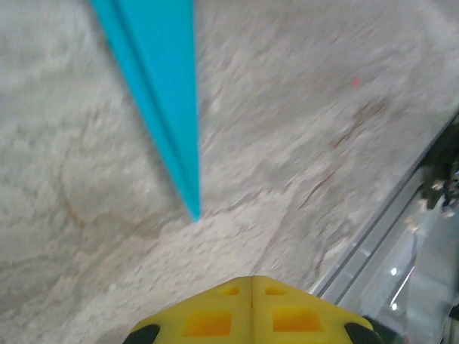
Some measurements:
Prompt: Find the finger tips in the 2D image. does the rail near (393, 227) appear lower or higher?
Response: higher

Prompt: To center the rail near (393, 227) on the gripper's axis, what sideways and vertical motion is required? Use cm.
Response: 13.6 centimetres to the right, 8.7 centimetres down

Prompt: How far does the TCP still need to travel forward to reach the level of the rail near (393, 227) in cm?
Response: 16.4 centimetres

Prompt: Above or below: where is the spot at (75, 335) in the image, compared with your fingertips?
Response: below

